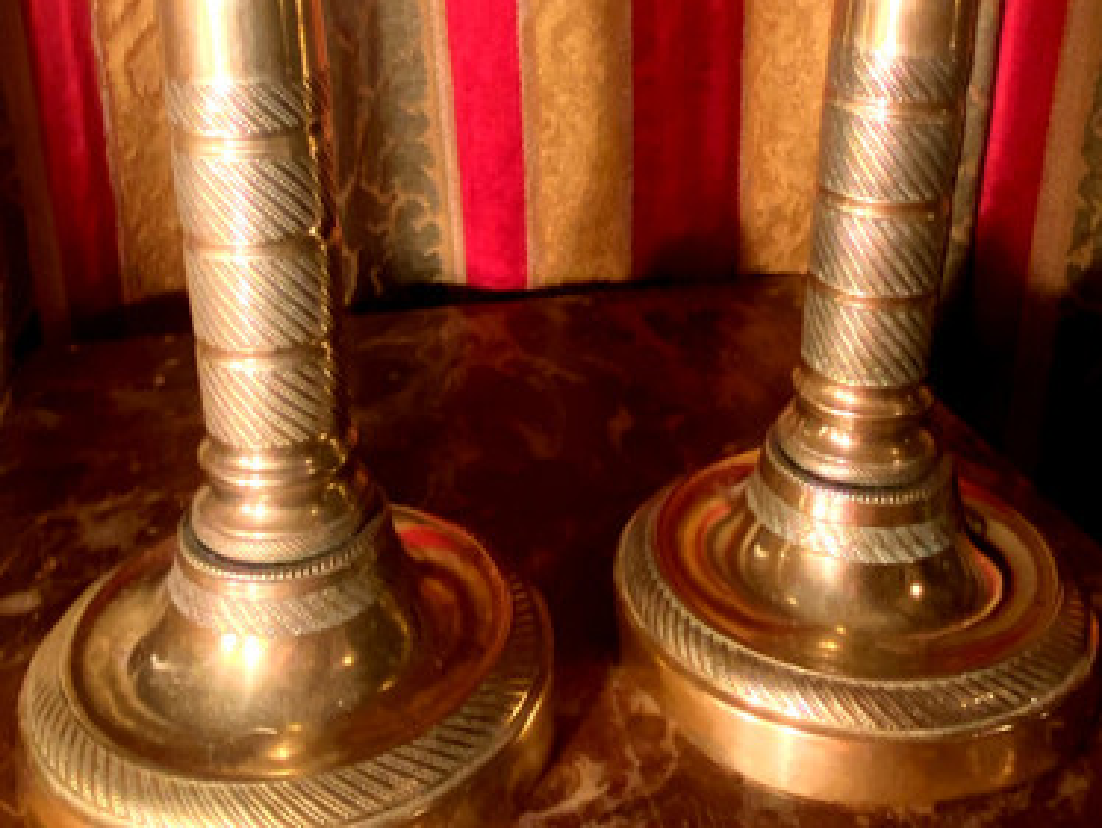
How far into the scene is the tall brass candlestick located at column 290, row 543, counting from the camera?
About 38.2 centimeters.
